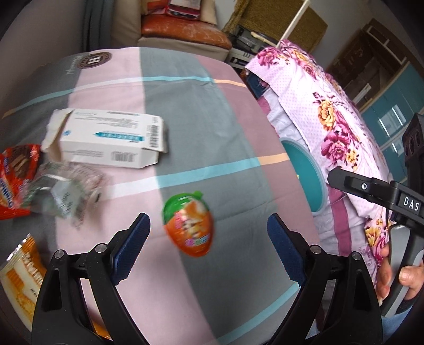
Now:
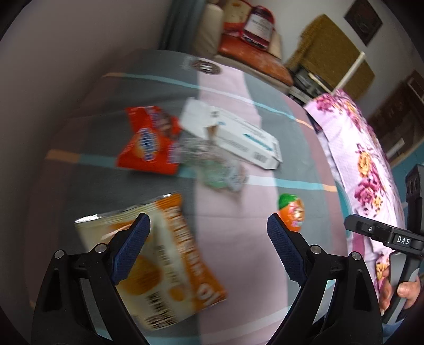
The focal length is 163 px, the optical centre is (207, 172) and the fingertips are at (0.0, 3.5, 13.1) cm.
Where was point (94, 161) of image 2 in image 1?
out of view
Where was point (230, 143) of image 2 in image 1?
[79, 153]
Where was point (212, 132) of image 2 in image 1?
[57, 149]
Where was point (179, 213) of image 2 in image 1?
[29, 259]
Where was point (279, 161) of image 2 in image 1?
[157, 150]
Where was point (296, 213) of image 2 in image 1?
[187, 227]
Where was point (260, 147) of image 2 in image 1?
[120, 142]
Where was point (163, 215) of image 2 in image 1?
[23, 262]
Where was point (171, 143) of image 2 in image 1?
[22, 182]
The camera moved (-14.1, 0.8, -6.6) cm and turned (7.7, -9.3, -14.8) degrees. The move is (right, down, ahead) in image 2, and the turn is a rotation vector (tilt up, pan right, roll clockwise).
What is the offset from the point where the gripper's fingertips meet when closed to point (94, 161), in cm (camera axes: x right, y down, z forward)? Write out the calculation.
Match in image 1: out of view, so can't triangulate
Estimated depth ≈ 16.5 cm
Right of the camera ≈ -13.9 cm
Down from the camera ≈ -1.4 cm
From the fingertips = (right, down, depth) - fingertips = (-13.9, -1.4, 16.5) - (0.0, 3.5, 13.1) = (-13.9, -4.9, 3.4) cm
Is that point where the fingertips would close? no
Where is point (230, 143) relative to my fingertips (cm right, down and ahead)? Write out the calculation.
Match in image 1: (79, 153)
Lens distortion: too large to triangulate
Estimated depth ≈ 22.9 cm
Right of the camera = (x - centre x) · depth / focal length = (230 - 207) · 22.9 / 163 = 3.2 cm
Down from the camera = (y - centre y) · depth / focal length = (143 - 172) · 22.9 / 163 = -4.1 cm
From the fingertips = (right, down, depth) - fingertips = (3.2, -4.1, 22.9) - (0.0, 3.5, 13.1) = (3.2, -7.6, 9.8) cm
Is that point where the fingertips would close? no
